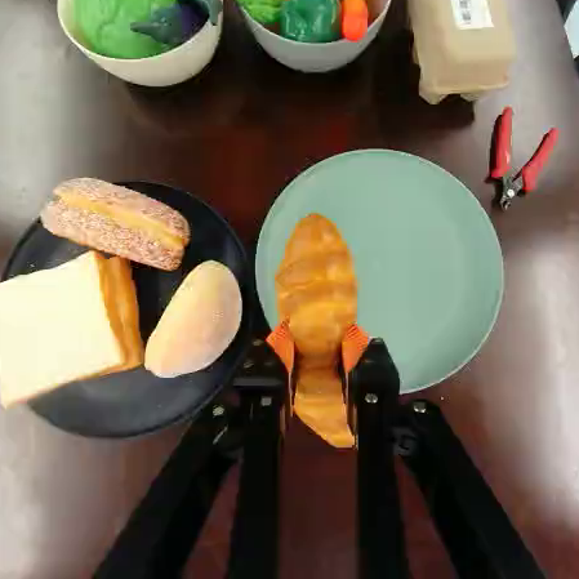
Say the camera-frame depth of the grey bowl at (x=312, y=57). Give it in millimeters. 324 mm or so.
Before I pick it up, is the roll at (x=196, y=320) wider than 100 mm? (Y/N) N.
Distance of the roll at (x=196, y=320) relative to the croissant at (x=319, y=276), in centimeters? roughly 15 cm
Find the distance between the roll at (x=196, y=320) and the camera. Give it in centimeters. Close to 27 cm.
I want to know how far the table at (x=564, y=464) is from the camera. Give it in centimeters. Around 32 cm.
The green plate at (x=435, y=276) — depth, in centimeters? 33 cm from the camera.
